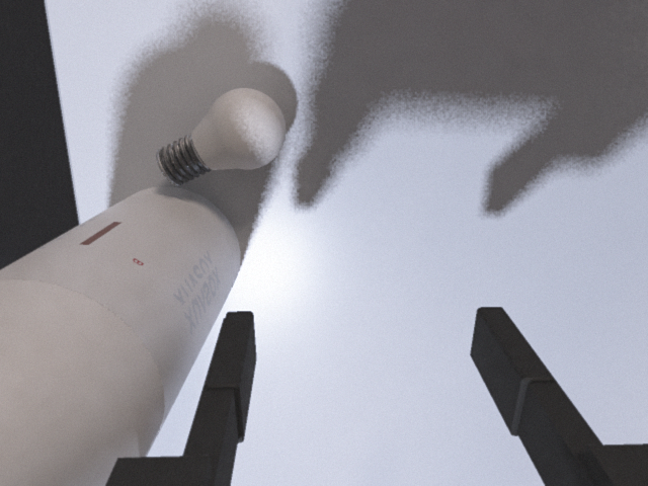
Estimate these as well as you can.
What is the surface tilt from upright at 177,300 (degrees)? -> Roughly 0°
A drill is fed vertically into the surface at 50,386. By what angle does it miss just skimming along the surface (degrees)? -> Roughly 29°
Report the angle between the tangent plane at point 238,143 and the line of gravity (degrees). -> Roughly 78°
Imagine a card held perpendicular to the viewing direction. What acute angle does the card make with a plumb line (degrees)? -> Roughly 70°
